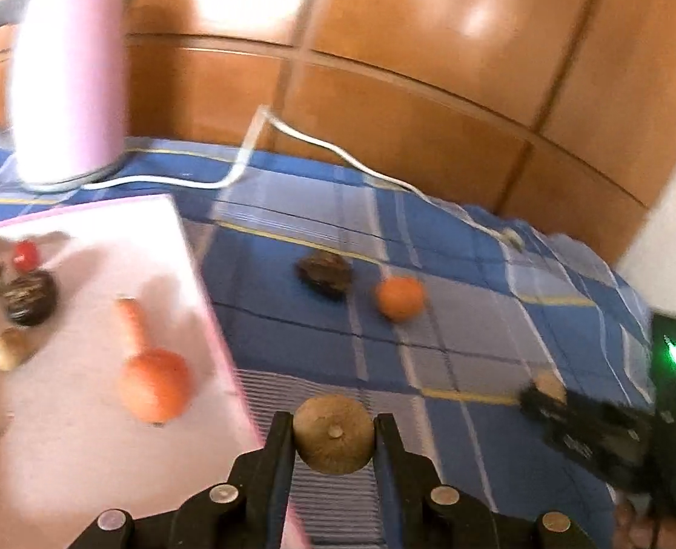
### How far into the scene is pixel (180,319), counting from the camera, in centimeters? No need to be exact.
23

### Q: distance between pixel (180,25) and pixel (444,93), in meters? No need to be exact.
0.38

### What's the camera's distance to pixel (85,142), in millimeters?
309

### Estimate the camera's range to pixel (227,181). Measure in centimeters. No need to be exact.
40

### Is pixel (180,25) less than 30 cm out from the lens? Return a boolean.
false

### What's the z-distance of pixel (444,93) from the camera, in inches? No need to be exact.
19

